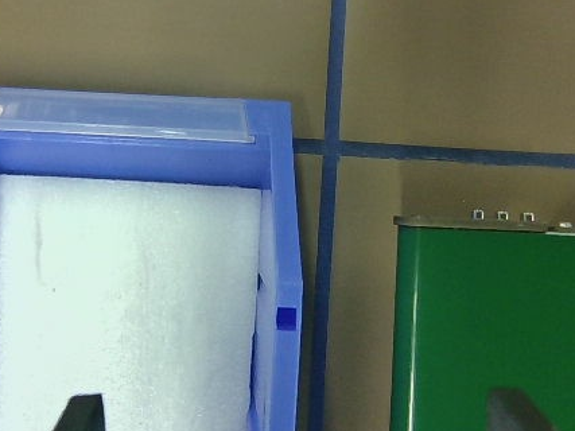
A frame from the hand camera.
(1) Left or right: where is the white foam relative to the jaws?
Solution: Left.
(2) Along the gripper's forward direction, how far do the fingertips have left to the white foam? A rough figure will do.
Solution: Roughly 8 inches ahead of the tips.
